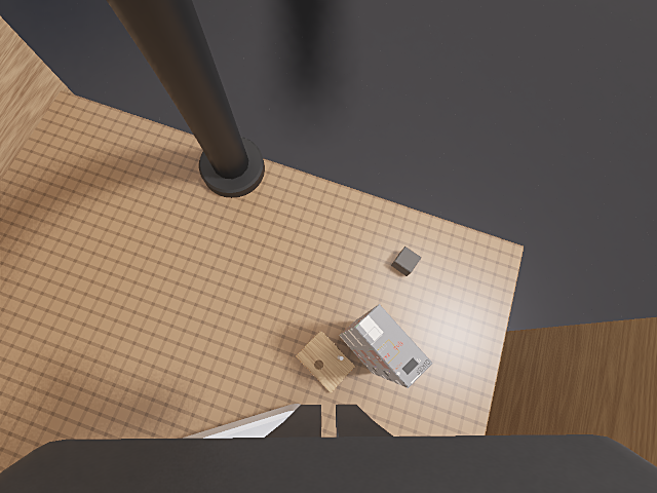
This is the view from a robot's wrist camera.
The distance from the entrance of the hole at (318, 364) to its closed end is 1 centimetre.
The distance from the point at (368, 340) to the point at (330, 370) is 18 centimetres.
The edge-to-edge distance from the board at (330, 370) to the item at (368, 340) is 1 centimetre.
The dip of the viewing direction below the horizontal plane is 74 deg.
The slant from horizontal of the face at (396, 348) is 0 deg.
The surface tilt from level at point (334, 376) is 0 deg.
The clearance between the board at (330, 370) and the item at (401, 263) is 13 centimetres.
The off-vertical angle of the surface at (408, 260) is 90 deg.
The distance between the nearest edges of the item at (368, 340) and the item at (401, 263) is 9 centimetres.
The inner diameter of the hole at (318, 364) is 1 centimetre.
